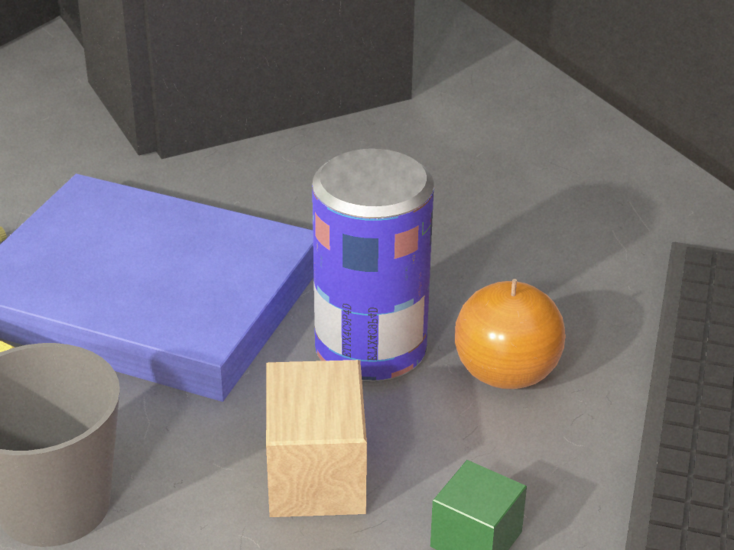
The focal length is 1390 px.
Q: Give me the range from the camera to the cup at pixel <47, 415>. In m, please. Answer in JSON.
A: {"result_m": 0.726}
Q: between the spot at pixel <222, 109> and the cube at pixel <478, 511> which is further from camera
Answer in JSON.
A: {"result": "spot at pixel <222, 109>"}
Q: At what distance from the camera does the box at pixel <151, 283> appear (m)? Answer in JSON.
A: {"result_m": 0.832}
Q: how far away is the cube at pixel <478, 511> from the can at pixel <372, 260>
In m, please. Answer in JSON.
A: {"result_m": 0.150}
Q: depth check: the can at pixel <372, 260> vs the spot at pixel <9, 41>, which is farther
Answer in JSON.
A: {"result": "spot at pixel <9, 41>"}
